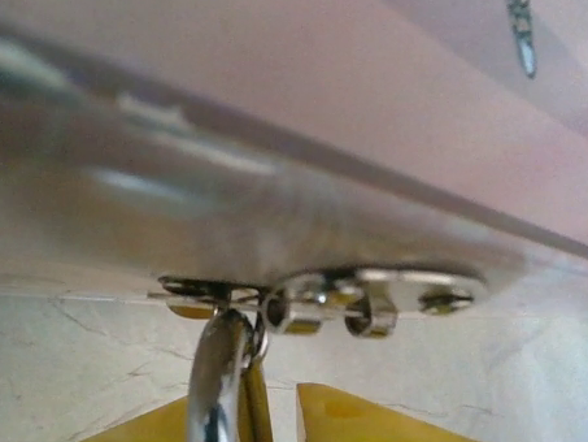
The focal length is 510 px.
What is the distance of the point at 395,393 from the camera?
7.28 inches

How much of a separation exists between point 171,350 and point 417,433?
72mm

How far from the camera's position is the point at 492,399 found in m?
0.232

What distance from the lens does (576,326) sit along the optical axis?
31.0cm

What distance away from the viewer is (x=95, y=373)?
0.112m

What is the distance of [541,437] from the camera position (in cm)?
26.2

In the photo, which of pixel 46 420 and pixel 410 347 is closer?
pixel 46 420

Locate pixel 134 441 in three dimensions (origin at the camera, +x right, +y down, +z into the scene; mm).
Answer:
(-22, 30, 69)

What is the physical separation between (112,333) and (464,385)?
158 millimetres

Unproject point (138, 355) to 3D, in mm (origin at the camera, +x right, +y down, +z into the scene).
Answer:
(-37, 32, 120)

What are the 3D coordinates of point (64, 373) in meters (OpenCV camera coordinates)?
(-0.050, 0.033, 0.107)

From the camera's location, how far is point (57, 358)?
107 millimetres

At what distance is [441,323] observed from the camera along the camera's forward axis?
21.0 centimetres

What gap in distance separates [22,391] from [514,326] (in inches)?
8.82

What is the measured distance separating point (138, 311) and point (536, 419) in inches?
8.83

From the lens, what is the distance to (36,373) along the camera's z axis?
0.104m

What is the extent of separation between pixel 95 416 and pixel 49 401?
0.011 metres

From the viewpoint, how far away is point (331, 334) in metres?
0.165
